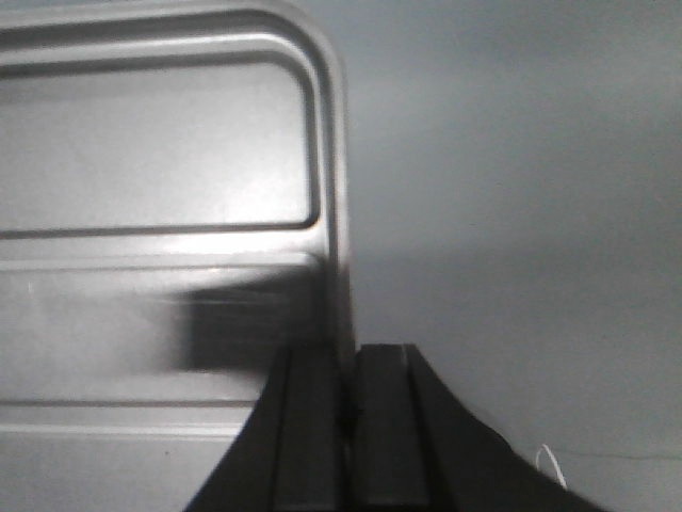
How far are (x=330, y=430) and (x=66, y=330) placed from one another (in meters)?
0.093

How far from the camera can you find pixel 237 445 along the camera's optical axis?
8.1cm

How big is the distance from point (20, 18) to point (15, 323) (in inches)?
2.94

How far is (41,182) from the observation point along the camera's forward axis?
13.7 cm

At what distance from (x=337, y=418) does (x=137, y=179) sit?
3.37 inches

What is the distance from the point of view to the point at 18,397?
0.141 metres

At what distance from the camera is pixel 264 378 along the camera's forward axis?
136 millimetres

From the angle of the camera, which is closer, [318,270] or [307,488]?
[307,488]

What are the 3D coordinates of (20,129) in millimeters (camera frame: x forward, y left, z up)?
(134, 81, 28)

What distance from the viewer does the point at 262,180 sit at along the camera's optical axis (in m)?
0.132

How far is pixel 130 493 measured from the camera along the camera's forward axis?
0.146 m

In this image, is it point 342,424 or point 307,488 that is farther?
point 342,424

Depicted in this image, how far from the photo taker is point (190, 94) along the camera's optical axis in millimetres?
132

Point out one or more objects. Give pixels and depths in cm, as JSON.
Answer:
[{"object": "tray", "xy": [160, 299], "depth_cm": 14.3}]

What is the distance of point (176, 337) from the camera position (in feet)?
0.479

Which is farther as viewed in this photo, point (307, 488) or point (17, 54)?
point (17, 54)

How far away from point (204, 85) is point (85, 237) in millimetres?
49

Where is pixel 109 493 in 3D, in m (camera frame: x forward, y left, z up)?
(0.147, 0.064, -0.070)
